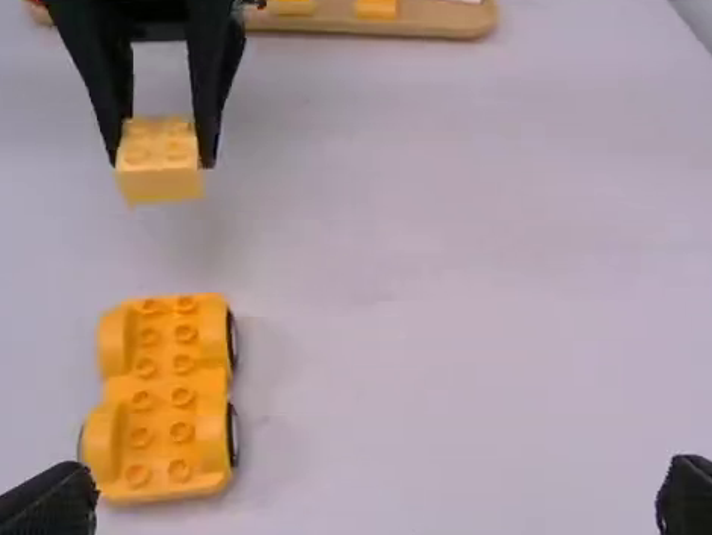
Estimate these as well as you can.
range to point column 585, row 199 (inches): 14.9
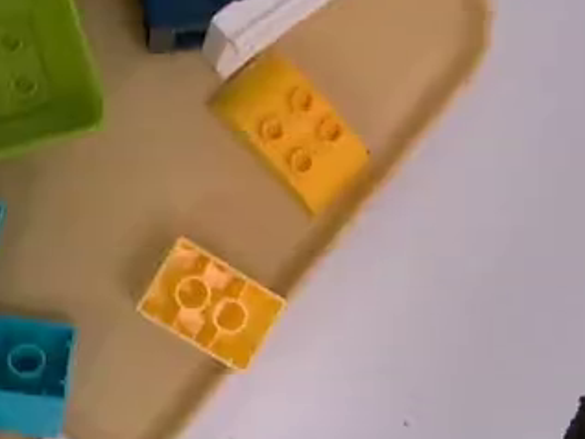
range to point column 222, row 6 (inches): 9.8
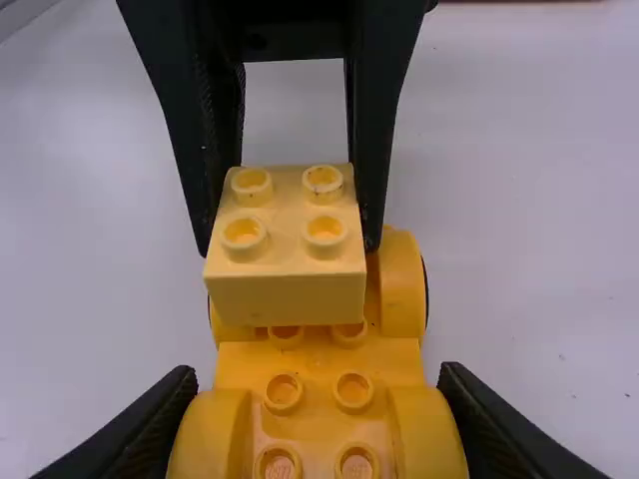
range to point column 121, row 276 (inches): 5.5
